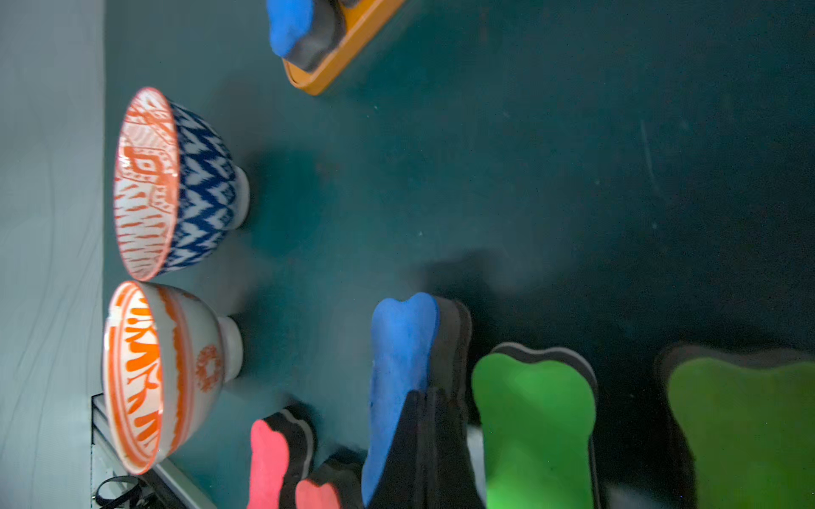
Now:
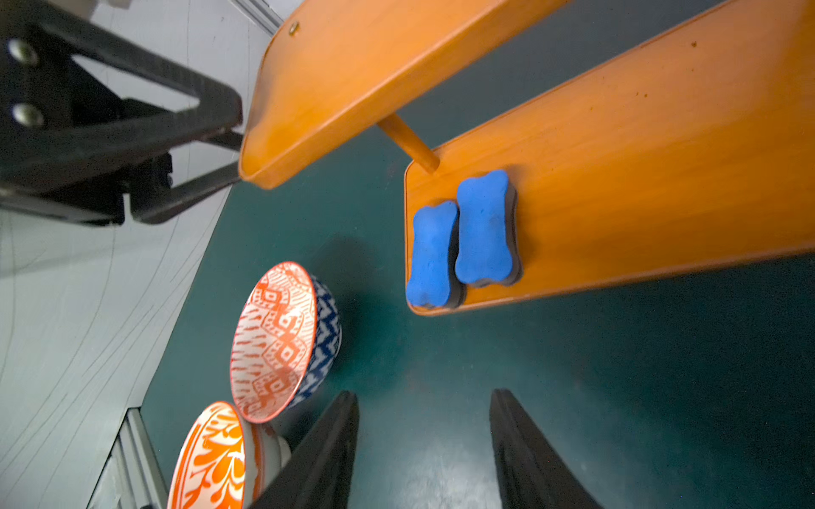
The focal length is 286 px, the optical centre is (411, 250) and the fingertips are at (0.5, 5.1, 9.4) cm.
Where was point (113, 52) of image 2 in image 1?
out of view
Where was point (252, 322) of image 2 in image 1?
[134, 201]
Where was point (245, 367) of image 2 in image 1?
[142, 247]
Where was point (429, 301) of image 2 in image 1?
[297, 35]
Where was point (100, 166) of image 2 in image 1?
out of view
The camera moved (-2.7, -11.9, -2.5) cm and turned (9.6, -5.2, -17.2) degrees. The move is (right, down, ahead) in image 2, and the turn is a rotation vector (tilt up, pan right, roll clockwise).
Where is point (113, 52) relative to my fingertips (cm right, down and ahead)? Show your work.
Match in image 1: out of view, so can't triangulate
Depth ~ 10.6 cm
Right of the camera ~ -11.1 cm
Down from the camera ~ -6.9 cm
From the fingertips = (right, down, depth) - fingertips = (-11.1, -6.9, 10.6) - (0.5, 5.1, 9.4) = (-11.6, -12.0, 1.2) cm
Would the fingertips close on that exact spot? no
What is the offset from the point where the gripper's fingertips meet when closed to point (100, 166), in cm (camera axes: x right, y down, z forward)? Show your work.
Match in image 1: out of view, so can't triangulate
Depth ~ 11.5 cm
Right of the camera ~ -12.5 cm
Down from the camera ~ -3.2 cm
From the fingertips = (right, down, depth) - fingertips = (-12.5, -3.2, 11.5) - (0.5, 5.1, 9.4) = (-13.0, -8.3, 2.1) cm
Would the fingertips close on that exact spot? no
